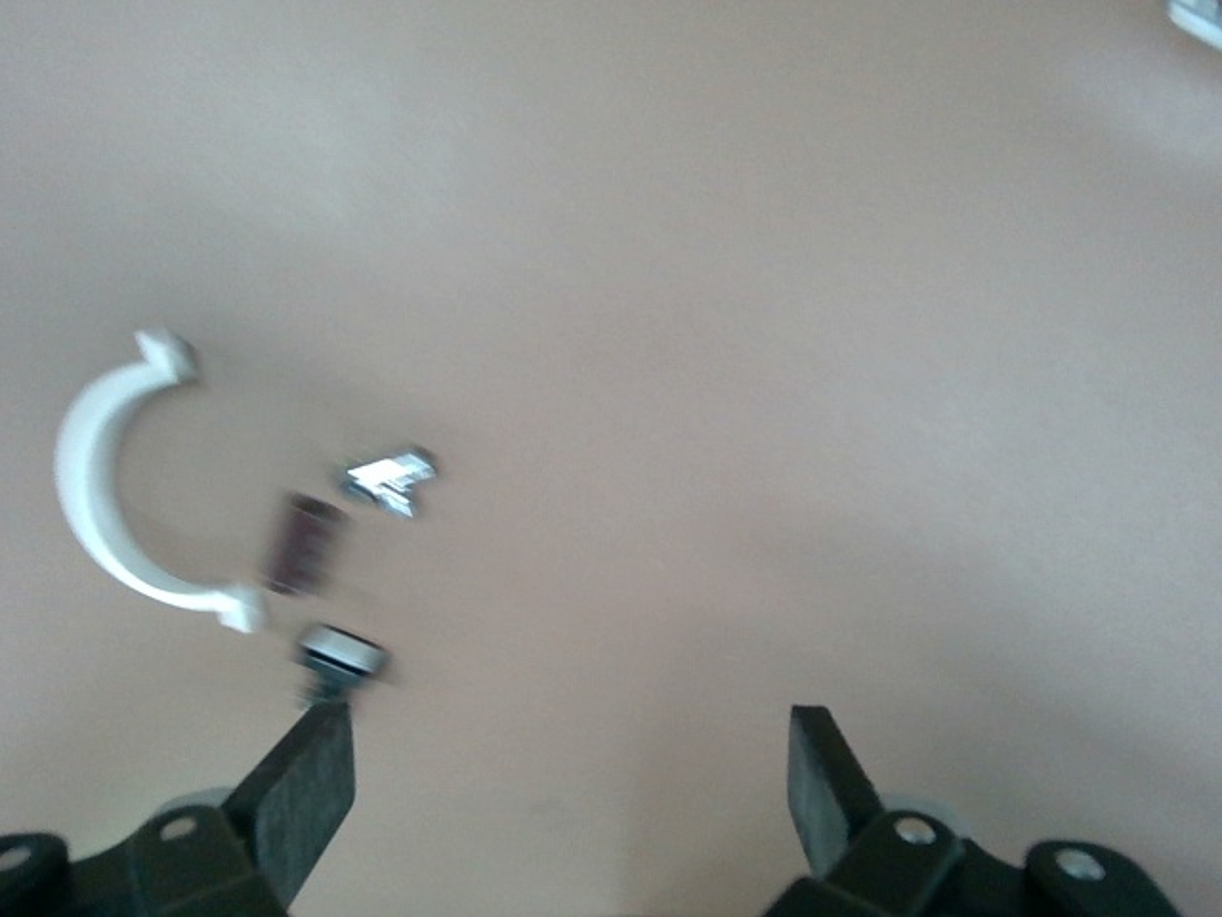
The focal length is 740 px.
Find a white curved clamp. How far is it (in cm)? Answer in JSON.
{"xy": [107, 488], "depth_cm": 50.0}
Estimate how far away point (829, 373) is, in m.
0.479
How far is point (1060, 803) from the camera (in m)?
0.529
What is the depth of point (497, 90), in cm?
45.4
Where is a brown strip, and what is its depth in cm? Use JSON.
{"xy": [306, 545], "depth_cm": 48.0}
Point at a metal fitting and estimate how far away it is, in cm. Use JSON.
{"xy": [394, 476], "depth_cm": 48.2}
